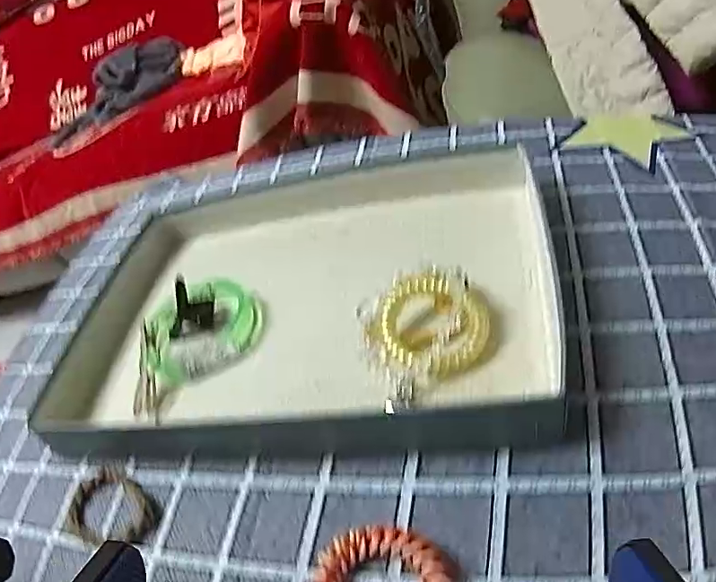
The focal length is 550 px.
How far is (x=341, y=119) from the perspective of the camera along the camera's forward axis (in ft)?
3.090

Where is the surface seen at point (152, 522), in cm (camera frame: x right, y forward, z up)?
(-10.2, 24.1, -11.0)

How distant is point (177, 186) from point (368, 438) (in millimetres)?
404

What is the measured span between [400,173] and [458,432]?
0.211m

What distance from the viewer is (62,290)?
45.2 centimetres

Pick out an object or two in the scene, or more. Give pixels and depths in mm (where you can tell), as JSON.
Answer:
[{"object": "tray", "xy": [301, 428], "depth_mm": 225}, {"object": "green bangle", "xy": [211, 325]}]

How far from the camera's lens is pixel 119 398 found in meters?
0.316

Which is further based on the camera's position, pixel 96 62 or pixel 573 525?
pixel 96 62

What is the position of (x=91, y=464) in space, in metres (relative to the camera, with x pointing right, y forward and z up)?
(-0.156, 0.283, -0.095)

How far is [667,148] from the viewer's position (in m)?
0.361

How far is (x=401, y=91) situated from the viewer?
90.3cm

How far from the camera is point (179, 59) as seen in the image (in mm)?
1372

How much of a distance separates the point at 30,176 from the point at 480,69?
3.861 feet

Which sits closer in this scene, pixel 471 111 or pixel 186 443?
pixel 186 443

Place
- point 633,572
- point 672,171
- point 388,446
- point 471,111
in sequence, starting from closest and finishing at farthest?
point 633,572, point 388,446, point 672,171, point 471,111

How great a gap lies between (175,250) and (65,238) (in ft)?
3.429

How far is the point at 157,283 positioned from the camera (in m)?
0.404

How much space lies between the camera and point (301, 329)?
0.311m
